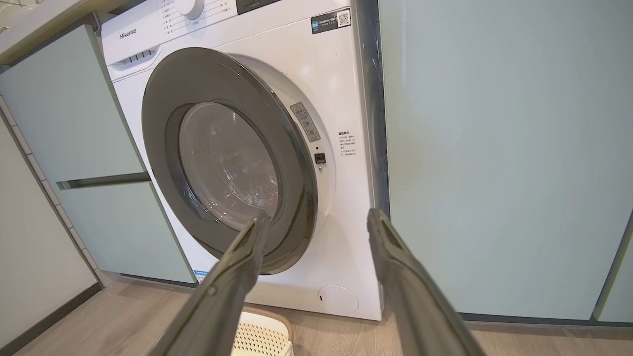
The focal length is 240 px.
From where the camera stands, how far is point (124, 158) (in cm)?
67.5

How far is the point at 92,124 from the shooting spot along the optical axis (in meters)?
0.657

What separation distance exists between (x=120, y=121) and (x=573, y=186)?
39.22 inches

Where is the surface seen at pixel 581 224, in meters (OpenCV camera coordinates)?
(0.486, 0.088, 0.417)

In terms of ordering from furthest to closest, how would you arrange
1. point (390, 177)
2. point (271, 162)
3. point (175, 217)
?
point (175, 217)
point (271, 162)
point (390, 177)

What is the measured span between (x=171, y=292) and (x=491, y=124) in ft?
3.771

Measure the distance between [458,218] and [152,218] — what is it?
0.847 meters

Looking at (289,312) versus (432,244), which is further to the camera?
(289,312)

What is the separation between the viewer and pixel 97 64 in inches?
22.16

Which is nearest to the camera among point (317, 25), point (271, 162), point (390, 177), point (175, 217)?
point (317, 25)

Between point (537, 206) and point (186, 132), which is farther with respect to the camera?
point (186, 132)

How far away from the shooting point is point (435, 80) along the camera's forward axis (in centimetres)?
39.4

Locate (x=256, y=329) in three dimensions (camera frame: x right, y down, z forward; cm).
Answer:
(-14.6, 37.7, 59.0)

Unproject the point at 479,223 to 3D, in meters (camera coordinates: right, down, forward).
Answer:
(0.320, 0.092, 0.465)

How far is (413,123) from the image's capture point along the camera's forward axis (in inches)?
16.79

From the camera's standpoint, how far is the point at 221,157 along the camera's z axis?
598 mm

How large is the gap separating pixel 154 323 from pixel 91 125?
2.185 feet

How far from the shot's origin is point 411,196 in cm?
47.9

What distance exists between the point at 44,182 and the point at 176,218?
64.3 centimetres

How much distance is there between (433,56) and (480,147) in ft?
0.575

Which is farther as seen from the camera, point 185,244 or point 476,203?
point 185,244

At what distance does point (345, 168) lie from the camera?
48.5 cm

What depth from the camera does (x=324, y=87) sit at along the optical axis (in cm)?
43.6
